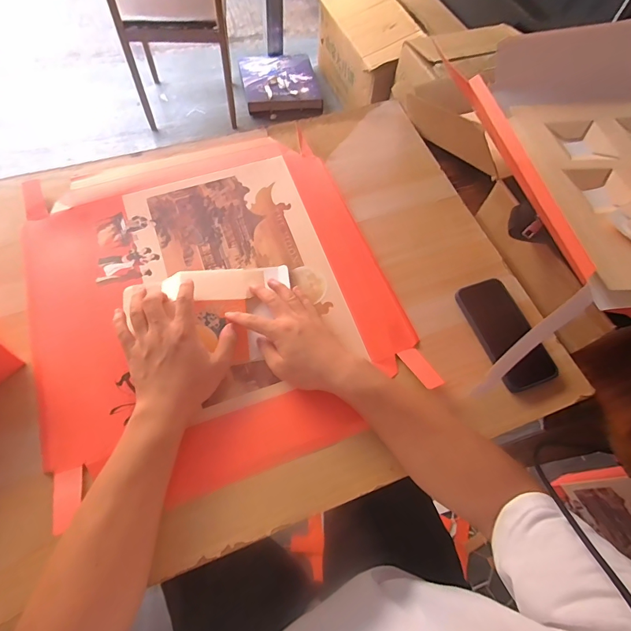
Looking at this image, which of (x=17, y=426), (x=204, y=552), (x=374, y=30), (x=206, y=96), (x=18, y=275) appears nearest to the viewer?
(x=204, y=552)

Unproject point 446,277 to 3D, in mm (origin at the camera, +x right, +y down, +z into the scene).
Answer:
(209, -60, 623)

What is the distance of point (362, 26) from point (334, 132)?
1.38 meters

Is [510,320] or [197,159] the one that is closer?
[510,320]

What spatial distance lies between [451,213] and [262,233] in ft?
1.05

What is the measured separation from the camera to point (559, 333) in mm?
557

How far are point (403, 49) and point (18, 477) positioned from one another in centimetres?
182.4

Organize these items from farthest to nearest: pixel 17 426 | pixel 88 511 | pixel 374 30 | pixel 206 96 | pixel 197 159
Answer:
pixel 206 96 > pixel 374 30 > pixel 197 159 > pixel 17 426 > pixel 88 511

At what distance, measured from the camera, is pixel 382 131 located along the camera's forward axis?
71.2 cm

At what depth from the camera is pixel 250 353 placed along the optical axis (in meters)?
0.50

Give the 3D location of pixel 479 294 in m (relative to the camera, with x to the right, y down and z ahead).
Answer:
(0.232, -0.029, 0.553)

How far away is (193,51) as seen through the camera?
2.15 m

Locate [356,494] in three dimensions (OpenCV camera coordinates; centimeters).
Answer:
(4.6, 20.4, 44.6)

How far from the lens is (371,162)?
691 mm

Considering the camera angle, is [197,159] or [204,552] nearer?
[204,552]

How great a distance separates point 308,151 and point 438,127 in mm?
220

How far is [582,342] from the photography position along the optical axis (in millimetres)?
534

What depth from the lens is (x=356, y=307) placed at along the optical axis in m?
0.54

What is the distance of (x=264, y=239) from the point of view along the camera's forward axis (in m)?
0.58

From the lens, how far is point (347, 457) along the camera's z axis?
0.46m

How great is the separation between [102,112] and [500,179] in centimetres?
195.7

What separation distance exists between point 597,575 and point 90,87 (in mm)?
2463

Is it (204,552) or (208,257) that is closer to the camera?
(204,552)
